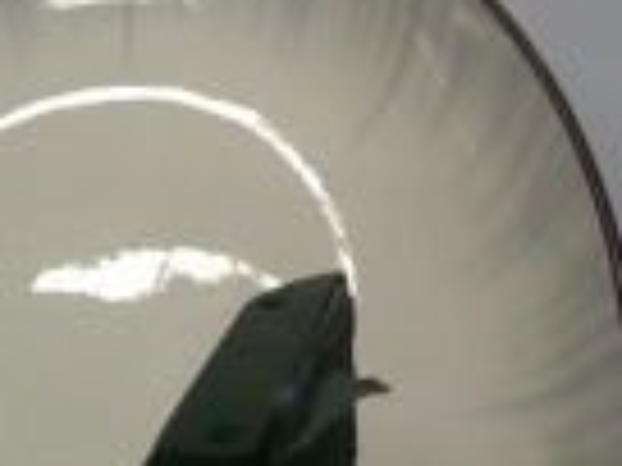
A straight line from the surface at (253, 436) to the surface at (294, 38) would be 9.6 cm long.
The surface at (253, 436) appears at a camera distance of 7.3 cm.
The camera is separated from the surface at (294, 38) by 15.8 cm.
